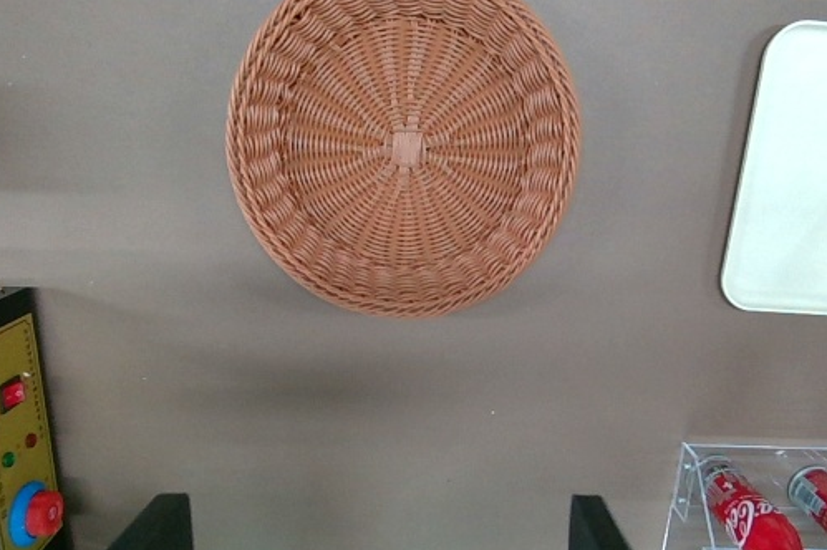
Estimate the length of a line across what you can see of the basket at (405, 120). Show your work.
Physical span ≈ 29.0 cm
Opposite edges: (227, 135), (579, 135)
Span in the image = 579 − 227 = 352 px
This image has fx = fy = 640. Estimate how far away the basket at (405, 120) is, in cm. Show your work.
Depth = focal length × physical span ÷ span in the image = 640 × 29.0 ÷ 352 = 52.7 cm
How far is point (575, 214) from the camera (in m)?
0.610
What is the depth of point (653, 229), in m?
0.617
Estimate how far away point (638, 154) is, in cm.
59.7
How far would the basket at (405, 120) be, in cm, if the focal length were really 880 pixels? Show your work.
Depth = focal length × physical span ÷ span in the image = 880 × 29.0 ÷ 352 = 72.5 cm
